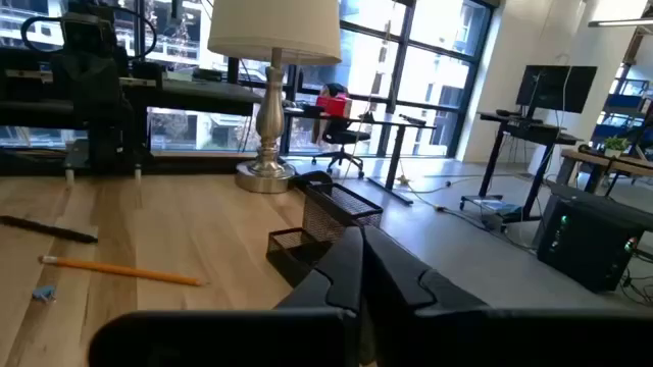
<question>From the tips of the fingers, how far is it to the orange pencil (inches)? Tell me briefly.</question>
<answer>Approximately 16.7 in.</answer>
